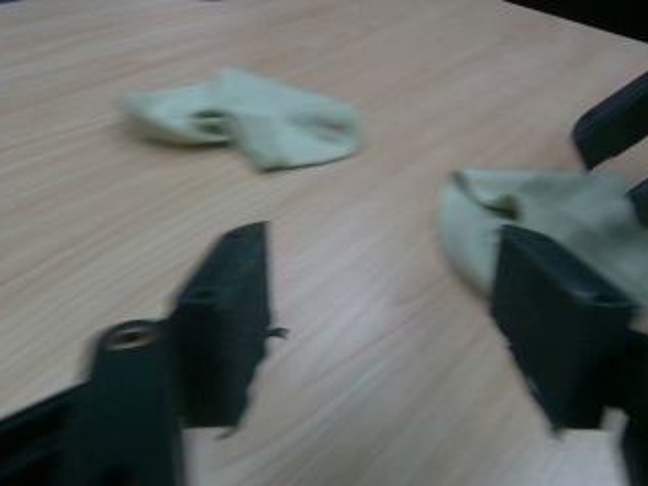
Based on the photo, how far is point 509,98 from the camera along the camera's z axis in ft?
1.05

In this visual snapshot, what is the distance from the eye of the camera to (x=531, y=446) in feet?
0.46

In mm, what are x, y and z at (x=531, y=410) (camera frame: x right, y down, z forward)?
(72, 58, 149)

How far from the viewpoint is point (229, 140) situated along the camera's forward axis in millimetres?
259

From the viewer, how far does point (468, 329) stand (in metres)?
0.17

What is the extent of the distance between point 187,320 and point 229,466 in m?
0.09

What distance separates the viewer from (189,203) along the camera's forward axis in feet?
0.74

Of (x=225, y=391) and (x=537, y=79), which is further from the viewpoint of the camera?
(x=537, y=79)

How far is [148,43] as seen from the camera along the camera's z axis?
14.53 inches

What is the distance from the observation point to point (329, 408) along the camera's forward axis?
5.89 inches

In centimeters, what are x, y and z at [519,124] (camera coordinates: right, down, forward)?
(13.2, -8.0, 29.1)

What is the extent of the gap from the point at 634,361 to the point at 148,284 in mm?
172

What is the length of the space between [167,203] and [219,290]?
0.17 m

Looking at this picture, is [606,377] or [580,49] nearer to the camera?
[606,377]

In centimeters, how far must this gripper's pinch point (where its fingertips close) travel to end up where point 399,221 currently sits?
11.0

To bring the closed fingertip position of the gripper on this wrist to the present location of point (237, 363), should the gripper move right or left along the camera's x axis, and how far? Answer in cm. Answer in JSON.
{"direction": "left", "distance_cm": 2.9}

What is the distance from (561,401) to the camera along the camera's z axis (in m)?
0.07

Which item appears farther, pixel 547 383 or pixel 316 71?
pixel 316 71

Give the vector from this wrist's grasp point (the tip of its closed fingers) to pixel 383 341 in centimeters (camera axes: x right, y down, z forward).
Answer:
(0.9, 3.0, 5.6)

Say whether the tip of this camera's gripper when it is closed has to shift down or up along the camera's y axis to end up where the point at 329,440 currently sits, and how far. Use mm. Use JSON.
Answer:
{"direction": "down", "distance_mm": 56}

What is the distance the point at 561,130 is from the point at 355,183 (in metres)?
0.16

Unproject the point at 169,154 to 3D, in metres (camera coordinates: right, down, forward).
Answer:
(-0.088, -0.050, 0.255)

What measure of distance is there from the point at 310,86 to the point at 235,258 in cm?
26.5

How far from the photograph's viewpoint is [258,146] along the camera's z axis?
0.25 m

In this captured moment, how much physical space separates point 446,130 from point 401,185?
0.07 meters

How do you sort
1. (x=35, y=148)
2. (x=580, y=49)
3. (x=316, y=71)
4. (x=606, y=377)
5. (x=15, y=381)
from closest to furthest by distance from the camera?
(x=606, y=377), (x=15, y=381), (x=35, y=148), (x=316, y=71), (x=580, y=49)

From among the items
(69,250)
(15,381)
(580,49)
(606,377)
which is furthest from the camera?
(580,49)
